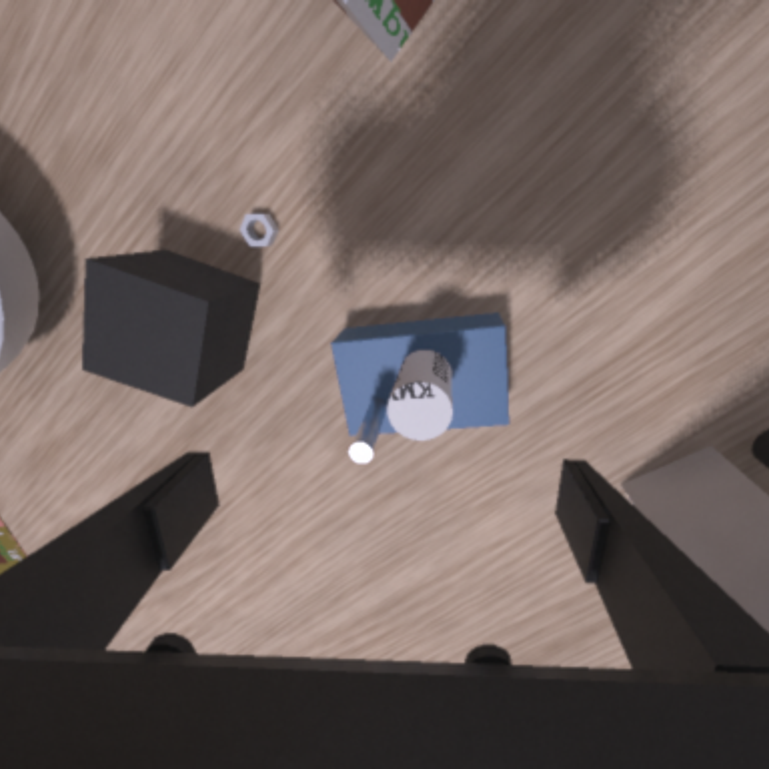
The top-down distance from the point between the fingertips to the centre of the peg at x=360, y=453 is 2 centimeters.
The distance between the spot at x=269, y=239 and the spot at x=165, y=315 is 5 centimeters.
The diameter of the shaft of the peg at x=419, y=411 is 2 centimeters.
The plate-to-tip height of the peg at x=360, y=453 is 4 centimeters.
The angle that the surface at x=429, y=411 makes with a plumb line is 90°.
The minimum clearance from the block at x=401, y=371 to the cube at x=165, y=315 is 4 centimeters.
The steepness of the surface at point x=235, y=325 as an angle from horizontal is 90°.
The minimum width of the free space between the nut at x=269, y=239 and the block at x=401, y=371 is 5 centimeters.
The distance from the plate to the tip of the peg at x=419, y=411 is 4 centimeters.
